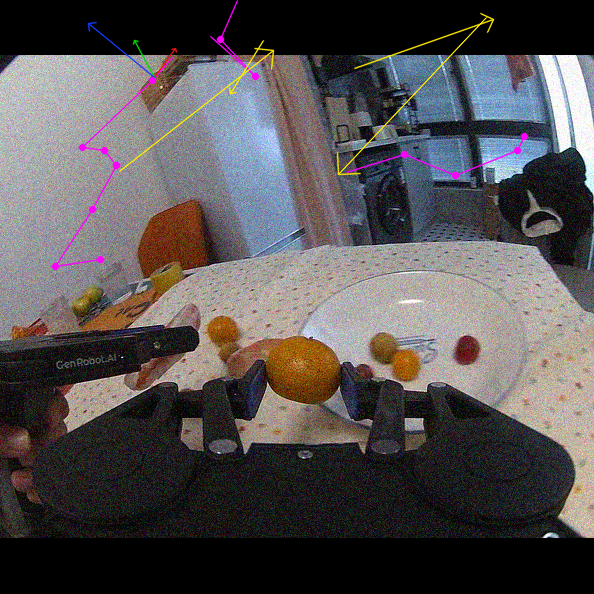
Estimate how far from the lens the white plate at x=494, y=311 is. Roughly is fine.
Roughly 0.22 m.
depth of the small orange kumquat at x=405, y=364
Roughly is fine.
0.21 m.
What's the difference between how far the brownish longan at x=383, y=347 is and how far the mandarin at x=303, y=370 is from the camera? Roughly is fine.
Around 0.11 m deeper.
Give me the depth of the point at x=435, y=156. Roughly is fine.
Approximately 2.22 m.
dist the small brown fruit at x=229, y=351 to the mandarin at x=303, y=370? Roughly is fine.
About 0.19 m, straight-line.
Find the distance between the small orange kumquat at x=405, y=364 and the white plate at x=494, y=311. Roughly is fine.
It comes to 0.11 m.
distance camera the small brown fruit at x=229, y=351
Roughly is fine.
Depth: 0.30 m.
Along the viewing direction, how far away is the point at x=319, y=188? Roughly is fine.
I'd estimate 1.20 m.
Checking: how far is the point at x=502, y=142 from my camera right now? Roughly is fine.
It's 1.69 m away.
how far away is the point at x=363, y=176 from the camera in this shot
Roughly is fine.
Somewhere near 1.50 m.
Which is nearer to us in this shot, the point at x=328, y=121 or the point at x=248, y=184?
Should be the point at x=248, y=184.
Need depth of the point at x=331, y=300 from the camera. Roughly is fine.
Estimated at 0.30 m.
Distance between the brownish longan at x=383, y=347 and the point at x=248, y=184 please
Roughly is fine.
Around 0.97 m, point to point.
